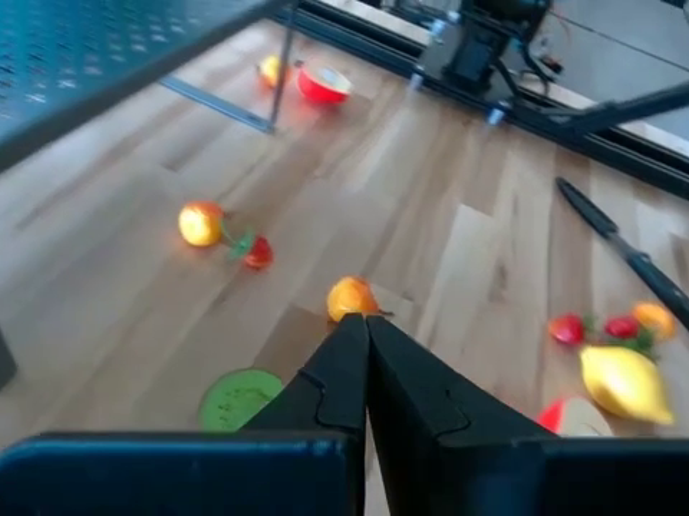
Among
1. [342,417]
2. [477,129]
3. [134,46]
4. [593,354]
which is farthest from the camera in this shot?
[477,129]

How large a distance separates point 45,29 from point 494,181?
408 millimetres

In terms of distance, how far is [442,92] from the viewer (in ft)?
1.911

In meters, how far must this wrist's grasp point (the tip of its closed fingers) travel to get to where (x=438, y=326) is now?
0.239

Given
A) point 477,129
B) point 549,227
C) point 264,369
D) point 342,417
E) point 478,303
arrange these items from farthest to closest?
point 477,129, point 549,227, point 478,303, point 264,369, point 342,417

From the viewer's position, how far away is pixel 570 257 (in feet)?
1.433

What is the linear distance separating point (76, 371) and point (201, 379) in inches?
2.63

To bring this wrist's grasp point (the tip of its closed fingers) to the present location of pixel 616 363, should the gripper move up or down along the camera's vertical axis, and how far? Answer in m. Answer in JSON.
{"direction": "down", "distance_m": 0.050}

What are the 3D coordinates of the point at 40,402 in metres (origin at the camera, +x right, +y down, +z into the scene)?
(-0.157, 0.075, 0.229)

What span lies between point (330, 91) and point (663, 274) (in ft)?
1.180

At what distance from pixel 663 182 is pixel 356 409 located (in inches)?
25.37

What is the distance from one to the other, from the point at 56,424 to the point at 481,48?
0.553 metres

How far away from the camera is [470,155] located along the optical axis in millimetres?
514

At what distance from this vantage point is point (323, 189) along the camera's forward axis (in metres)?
0.406

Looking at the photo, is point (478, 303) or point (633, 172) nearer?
point (478, 303)

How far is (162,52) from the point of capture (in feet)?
0.751

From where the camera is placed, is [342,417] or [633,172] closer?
[342,417]

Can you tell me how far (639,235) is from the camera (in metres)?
0.494

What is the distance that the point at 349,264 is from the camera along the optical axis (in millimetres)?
355

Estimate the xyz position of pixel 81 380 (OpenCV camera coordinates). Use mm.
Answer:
(-143, 66, 242)

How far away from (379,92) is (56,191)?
0.373m

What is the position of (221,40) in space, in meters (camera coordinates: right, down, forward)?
(-0.073, -0.129, 0.272)

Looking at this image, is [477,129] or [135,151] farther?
[477,129]

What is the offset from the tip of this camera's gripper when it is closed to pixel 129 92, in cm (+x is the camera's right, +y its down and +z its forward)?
(-10.6, -9.9, 10.5)

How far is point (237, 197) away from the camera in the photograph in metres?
0.369

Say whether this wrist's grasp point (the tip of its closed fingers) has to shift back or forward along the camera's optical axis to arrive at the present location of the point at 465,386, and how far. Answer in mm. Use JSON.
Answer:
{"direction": "back", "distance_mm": 38}

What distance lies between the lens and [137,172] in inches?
14.02
